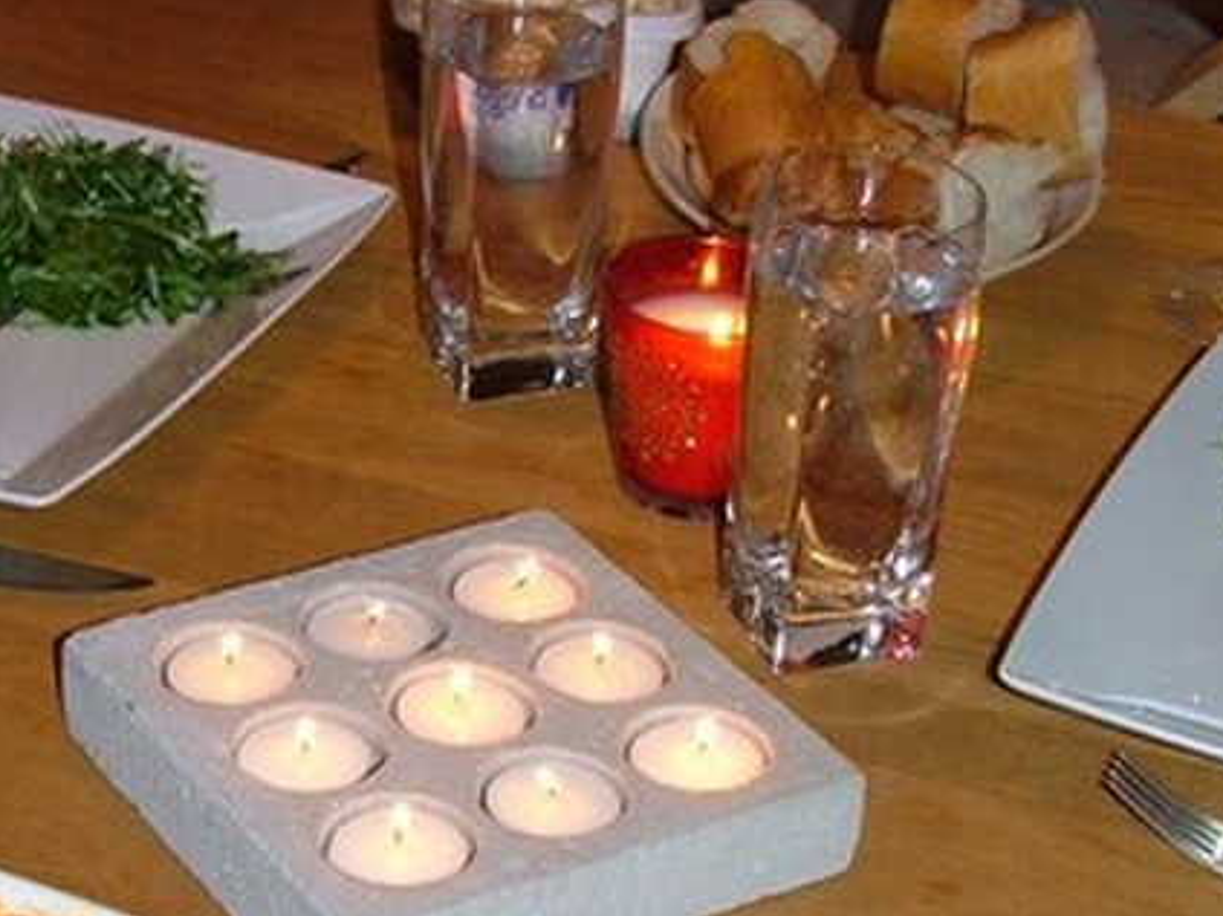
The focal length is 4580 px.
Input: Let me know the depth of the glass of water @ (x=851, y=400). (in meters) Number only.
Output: 1.35
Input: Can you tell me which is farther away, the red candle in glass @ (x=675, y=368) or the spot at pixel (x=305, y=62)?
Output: spot at pixel (x=305, y=62)
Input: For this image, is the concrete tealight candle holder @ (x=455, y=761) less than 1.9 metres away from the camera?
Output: yes
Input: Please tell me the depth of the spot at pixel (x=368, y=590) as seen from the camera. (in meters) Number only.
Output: 1.34
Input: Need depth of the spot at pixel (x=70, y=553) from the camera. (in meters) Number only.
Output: 1.42
